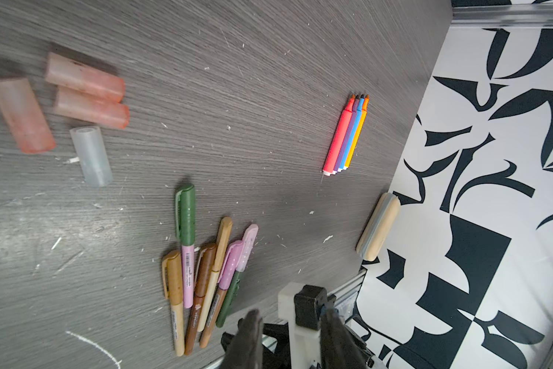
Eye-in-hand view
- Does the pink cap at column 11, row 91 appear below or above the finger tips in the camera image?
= above
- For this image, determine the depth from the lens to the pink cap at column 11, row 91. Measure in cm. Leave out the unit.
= 12.8
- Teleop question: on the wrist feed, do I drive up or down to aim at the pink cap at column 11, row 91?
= up
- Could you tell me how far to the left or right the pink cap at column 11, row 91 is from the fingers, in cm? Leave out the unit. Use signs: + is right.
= -14.2
